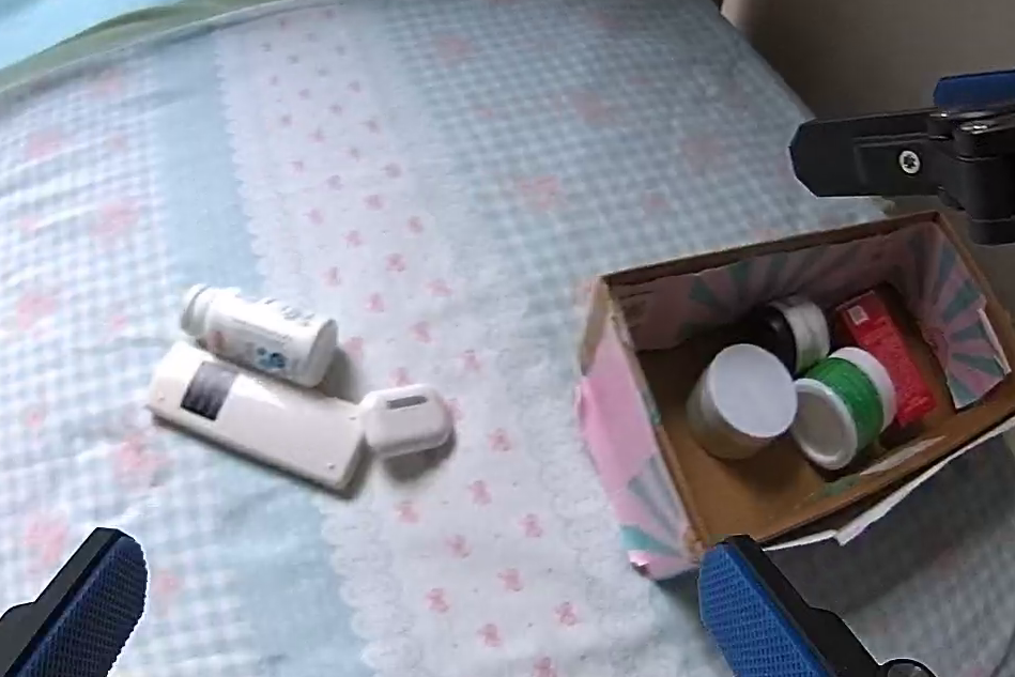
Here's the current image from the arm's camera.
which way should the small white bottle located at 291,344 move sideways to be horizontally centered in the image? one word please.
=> Right.
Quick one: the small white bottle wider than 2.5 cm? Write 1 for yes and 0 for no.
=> 1
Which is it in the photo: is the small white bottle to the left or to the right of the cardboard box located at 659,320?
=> Left.
